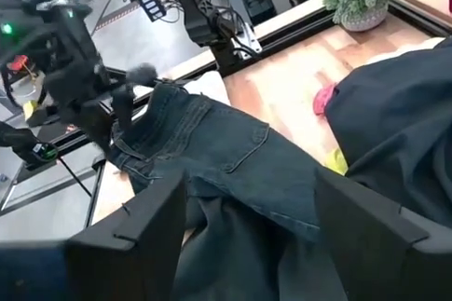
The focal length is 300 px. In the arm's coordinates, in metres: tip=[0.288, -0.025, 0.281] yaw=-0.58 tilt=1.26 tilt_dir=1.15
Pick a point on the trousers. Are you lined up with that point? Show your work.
Trousers: at (253, 258)
Going straight down, the gripper lands: below the image
Offset right in the image ≈ -0.097 m
Offset up in the image ≈ 0.104 m
Image right, in the arm's axes = (cos(yaw), sin(yaw)) = (cos(-0.58), sin(-0.58)) = (0.836, -0.548)
Image up, in the arm's axes = (-sin(yaw), cos(yaw)) = (0.548, 0.836)
Move = offset right × image right + offset up × image up = -0.097 × (0.836, -0.548) + 0.104 × (0.548, 0.836) = (-0.024, 0.140) m
Target = tip + move = (0.288, -0.025) + (-0.024, 0.140) = (0.264, 0.115) m
Length of the move = √((-0.024)² + 0.140²) = 0.142 m
Lined up (within 0.02 m)? 0.142 ≥ 0.02, so no
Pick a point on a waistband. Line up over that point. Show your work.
Waistband: at (157, 137)
Going straight down, the gripper lands: below the image
Offset right in the image ≈ -0.226 m
Offset up in the image ≈ 0.309 m
Image right, in the arm's axes = (cos(yaw), sin(yaw)) = (cos(-0.58), sin(-0.58)) = (0.836, -0.548)
Image up, in the arm's axes = (-sin(yaw), cos(yaw)) = (0.548, 0.836)
Move = offset right × image right + offset up × image up = -0.226 × (0.836, -0.548) + 0.309 × (0.548, 0.836) = (-0.020, 0.382) m
Target = tip + move = (0.288, -0.025) + (-0.020, 0.382) = (0.268, 0.357) m
Length of the move = √((-0.020)² + 0.382²) = 0.383 m
Lined up already (within 0.02 m)? 0.383 ≥ 0.02, so no
